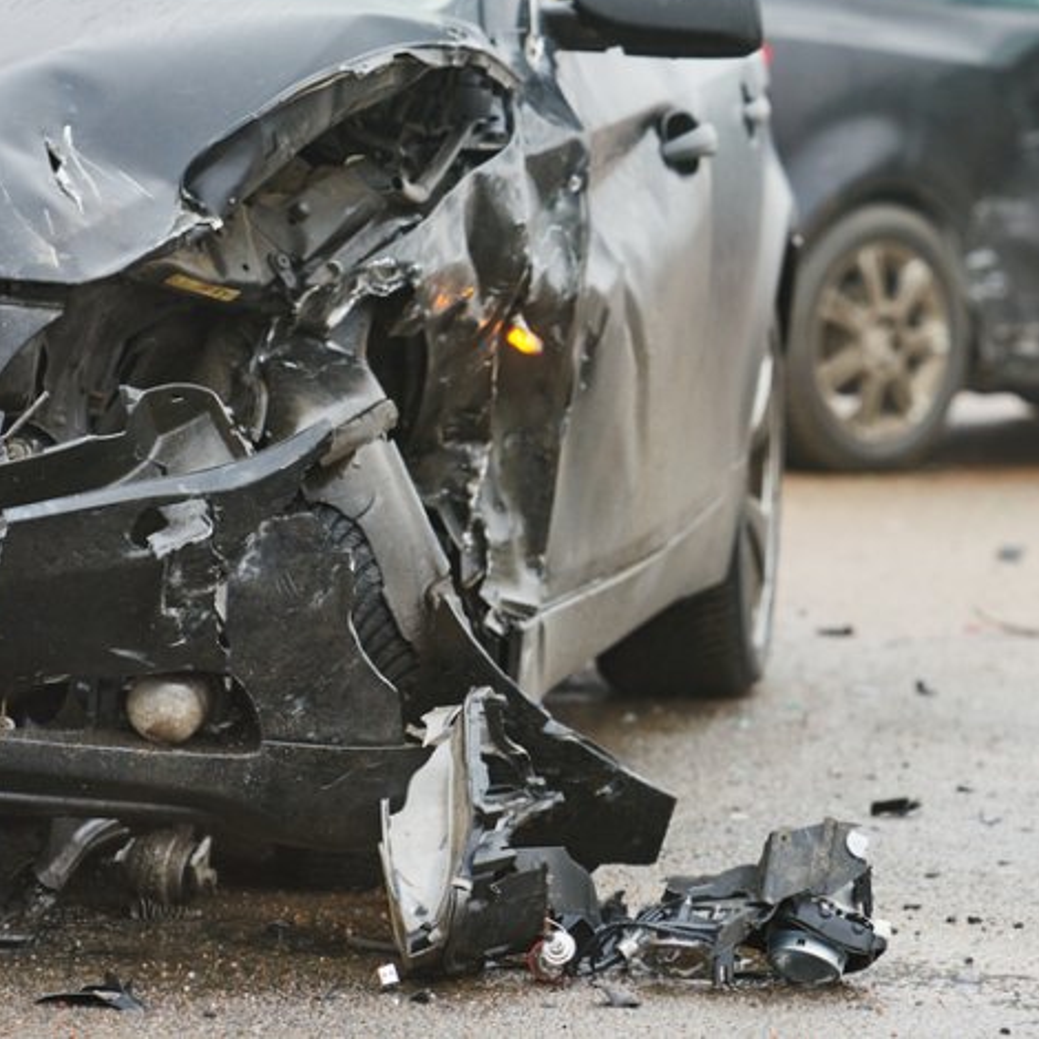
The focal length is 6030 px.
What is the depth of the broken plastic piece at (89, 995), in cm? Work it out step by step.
Endpoints: (38, 998), (143, 1006)
True span ~ 13.6 cm
Span in the image = sqrt((143 - 38)**2 + (1006 - 998)**2) = 105 px
Distance = focal length * true span / span in the image = 6030 * 13.6 / 105 = 781.0 cm
